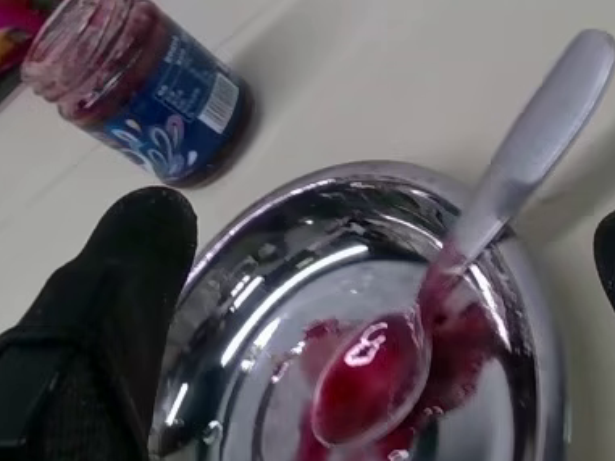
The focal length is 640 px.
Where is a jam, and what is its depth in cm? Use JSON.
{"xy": [118, 68], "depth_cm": 24.2}
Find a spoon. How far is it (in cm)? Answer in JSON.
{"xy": [370, 387], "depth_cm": 16.9}
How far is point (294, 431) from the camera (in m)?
0.185
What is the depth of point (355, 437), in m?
0.168
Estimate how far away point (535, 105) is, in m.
0.144
